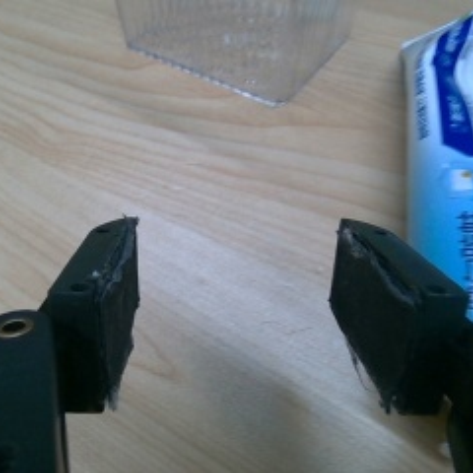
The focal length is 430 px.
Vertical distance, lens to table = 13.4 cm
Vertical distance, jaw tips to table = 3.7 cm
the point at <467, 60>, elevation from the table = 2.7 cm
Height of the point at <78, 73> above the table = 0.0 cm
